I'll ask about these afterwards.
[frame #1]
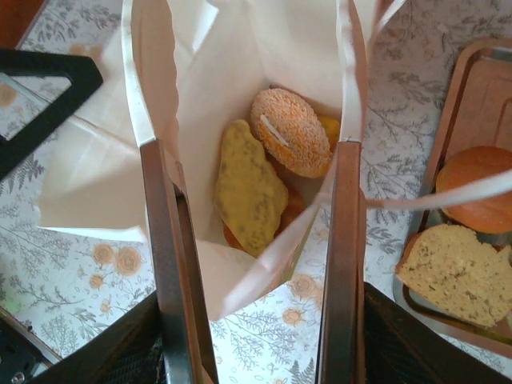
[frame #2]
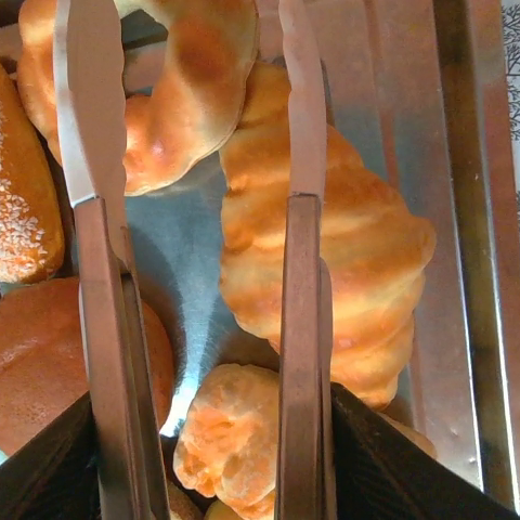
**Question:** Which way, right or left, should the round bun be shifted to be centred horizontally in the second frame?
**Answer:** right

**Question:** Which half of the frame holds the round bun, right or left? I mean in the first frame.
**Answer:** right

